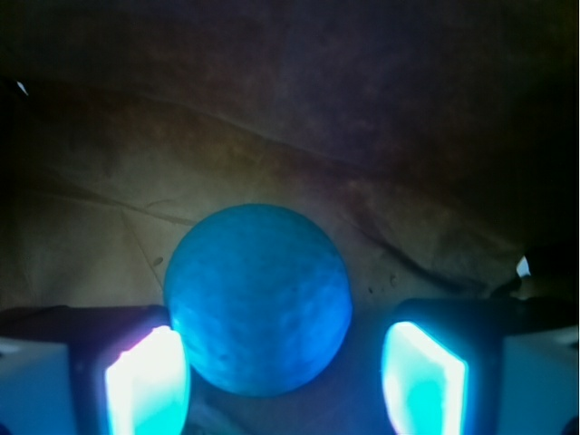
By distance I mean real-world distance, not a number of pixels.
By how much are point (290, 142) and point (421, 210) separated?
0.039 meters

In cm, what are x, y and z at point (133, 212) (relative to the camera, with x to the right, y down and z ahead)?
(-4.0, -0.3, 8.3)

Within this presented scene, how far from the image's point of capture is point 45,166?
0.261 feet

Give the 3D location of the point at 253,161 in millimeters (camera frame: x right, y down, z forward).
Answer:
(-6, -17, 85)

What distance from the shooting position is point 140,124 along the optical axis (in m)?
0.078

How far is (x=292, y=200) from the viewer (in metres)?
0.088

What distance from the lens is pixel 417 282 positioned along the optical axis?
8.2 cm

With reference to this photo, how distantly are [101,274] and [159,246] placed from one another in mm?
16

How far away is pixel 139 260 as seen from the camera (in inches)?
3.06

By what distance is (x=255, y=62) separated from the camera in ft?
0.203

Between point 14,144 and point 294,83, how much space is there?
7.7 cm

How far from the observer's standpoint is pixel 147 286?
0.247 ft

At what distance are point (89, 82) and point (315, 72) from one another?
53 mm

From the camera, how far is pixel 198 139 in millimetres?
81

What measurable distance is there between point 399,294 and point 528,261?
0.033 metres

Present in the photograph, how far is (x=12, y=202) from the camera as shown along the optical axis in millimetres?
77

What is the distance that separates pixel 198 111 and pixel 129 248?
40 millimetres

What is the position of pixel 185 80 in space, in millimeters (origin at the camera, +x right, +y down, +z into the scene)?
(-21, -33, 68)
